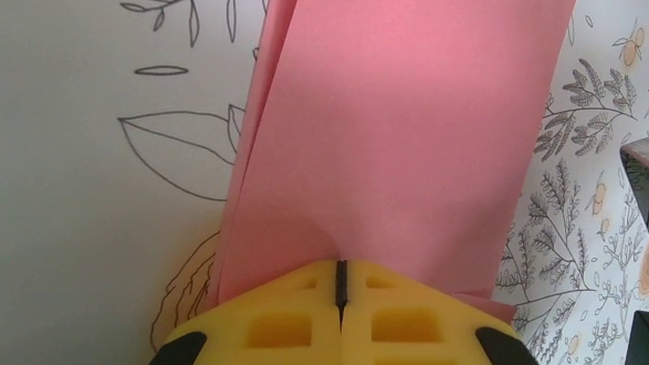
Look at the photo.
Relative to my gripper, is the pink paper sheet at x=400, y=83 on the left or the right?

right

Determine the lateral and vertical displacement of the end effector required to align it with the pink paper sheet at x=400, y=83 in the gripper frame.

0.013 meters to the right and 0.038 meters up

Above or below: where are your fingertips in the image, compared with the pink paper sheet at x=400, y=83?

below

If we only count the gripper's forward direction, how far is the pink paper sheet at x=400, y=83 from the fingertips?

around 0.022 meters

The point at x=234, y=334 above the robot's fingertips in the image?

no

